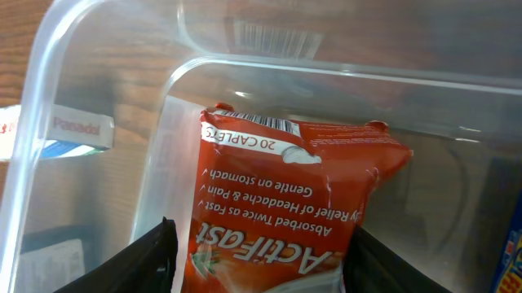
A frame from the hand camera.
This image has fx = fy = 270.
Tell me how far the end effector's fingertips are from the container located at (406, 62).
4.0 inches
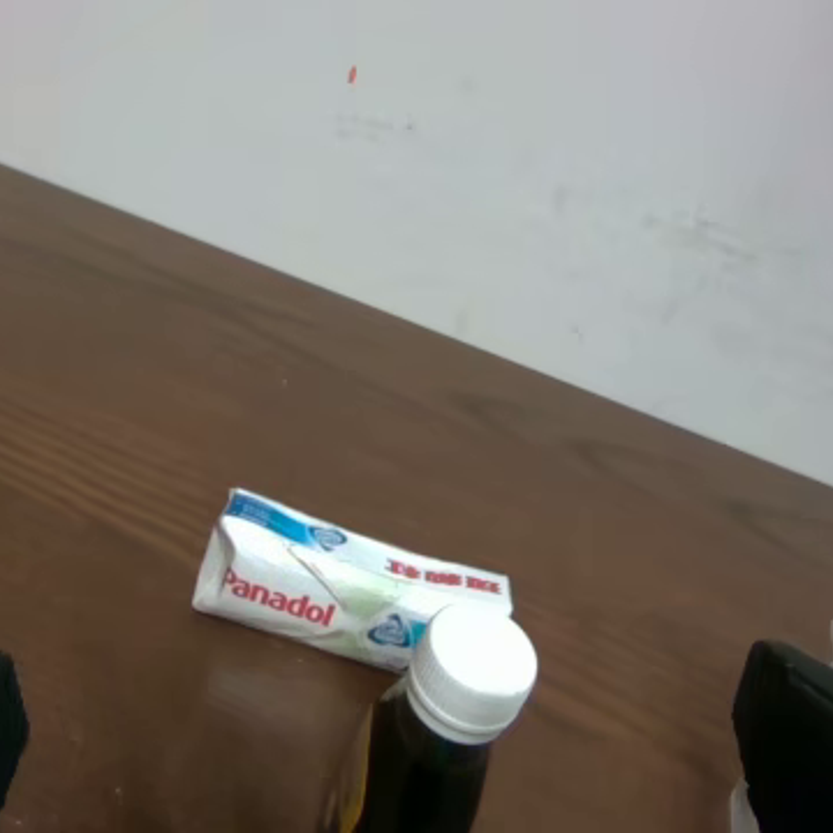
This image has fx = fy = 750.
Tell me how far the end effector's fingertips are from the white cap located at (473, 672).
3.8 inches
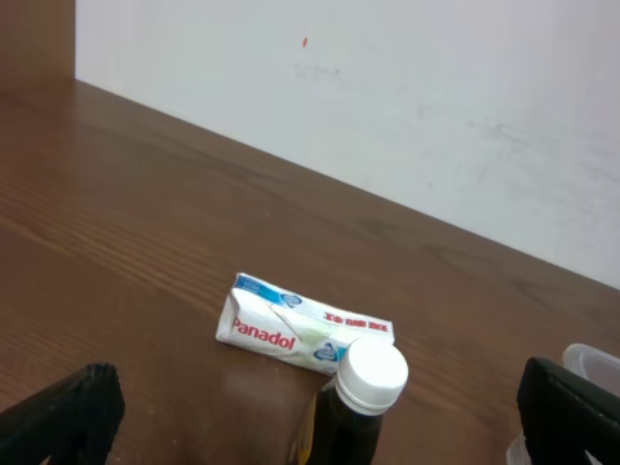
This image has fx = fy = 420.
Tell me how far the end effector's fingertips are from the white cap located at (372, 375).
3.8 inches
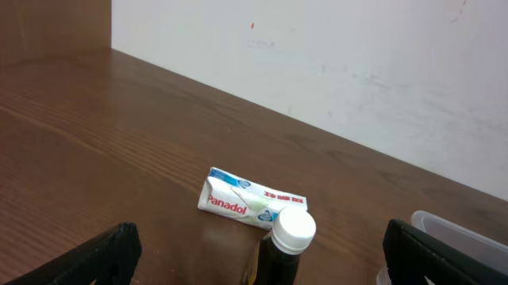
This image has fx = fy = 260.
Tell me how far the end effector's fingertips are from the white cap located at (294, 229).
3.8 inches
